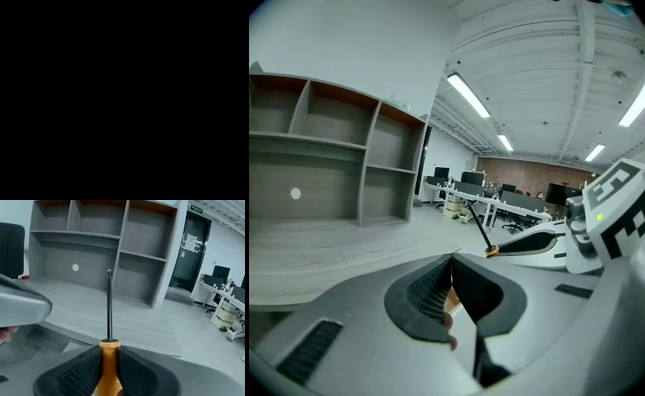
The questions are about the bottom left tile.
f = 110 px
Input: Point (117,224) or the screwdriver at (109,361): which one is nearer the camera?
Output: The screwdriver at (109,361).
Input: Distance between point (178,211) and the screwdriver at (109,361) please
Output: 66 centimetres.
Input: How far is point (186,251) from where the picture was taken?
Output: 288 centimetres.
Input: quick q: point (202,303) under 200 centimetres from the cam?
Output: No.
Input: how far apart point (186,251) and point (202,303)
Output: 171 centimetres.
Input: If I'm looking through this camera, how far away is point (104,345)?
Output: 11 centimetres.
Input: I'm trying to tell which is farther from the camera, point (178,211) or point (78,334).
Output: Point (178,211).
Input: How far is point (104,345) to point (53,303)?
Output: 45 centimetres.
